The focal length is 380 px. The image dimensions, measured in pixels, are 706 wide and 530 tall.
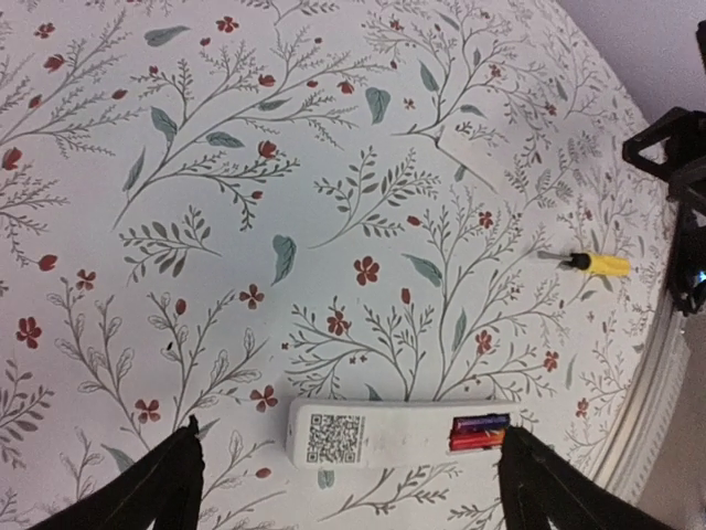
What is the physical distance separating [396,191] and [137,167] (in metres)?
0.16

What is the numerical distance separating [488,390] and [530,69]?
0.32 meters

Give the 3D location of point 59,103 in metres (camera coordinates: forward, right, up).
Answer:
(0.174, -0.183, 0.099)

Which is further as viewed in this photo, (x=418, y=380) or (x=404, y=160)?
(x=404, y=160)

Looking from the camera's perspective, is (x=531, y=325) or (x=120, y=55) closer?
(x=120, y=55)

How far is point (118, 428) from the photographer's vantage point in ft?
0.51

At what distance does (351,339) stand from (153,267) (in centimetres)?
11.5

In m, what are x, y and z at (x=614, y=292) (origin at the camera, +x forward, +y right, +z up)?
(0.308, 0.262, -0.031)

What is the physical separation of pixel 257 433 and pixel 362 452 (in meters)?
0.06

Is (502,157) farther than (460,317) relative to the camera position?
Yes

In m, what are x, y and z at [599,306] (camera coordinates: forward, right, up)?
(0.294, 0.231, -0.043)

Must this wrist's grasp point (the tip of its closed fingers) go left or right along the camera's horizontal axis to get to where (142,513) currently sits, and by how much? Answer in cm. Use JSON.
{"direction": "left", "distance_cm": 4.4}

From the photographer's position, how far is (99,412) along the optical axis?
0.505 feet

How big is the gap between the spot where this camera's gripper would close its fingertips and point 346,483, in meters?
0.12

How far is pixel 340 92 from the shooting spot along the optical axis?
24.2 centimetres

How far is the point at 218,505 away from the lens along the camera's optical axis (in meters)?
0.16

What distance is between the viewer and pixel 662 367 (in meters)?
0.32

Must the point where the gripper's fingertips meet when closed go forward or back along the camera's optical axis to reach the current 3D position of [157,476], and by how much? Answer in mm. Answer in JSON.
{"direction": "back", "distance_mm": 26}

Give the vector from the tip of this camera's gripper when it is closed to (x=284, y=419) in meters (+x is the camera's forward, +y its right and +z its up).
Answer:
(0.093, -0.036, -0.033)

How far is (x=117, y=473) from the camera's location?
14.9cm

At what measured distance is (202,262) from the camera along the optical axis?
0.19 m

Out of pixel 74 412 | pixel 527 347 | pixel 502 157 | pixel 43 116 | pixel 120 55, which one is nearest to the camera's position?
pixel 74 412

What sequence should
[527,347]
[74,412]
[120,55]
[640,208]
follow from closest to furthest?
[74,412], [120,55], [527,347], [640,208]

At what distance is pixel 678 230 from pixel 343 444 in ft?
1.80

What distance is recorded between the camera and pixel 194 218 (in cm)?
19.3

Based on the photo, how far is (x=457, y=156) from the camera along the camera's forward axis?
26.3 cm

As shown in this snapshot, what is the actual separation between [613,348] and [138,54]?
46.0 cm
